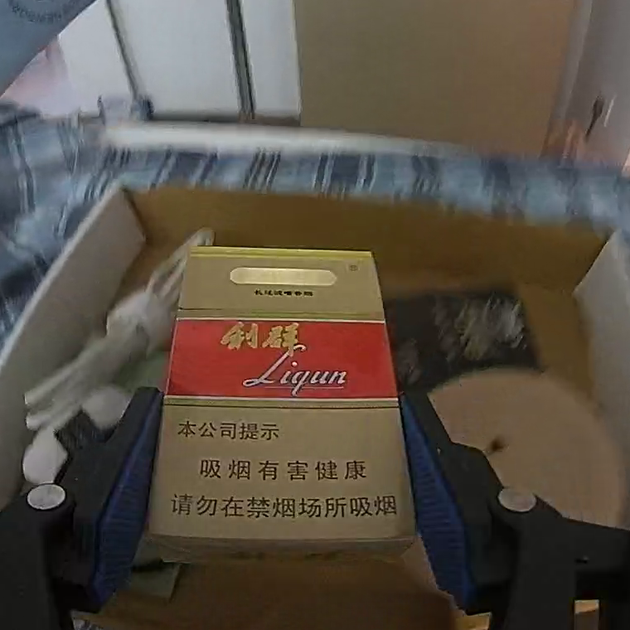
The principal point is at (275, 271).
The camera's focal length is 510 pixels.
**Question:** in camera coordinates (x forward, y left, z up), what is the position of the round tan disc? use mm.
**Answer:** (143, -87, -54)

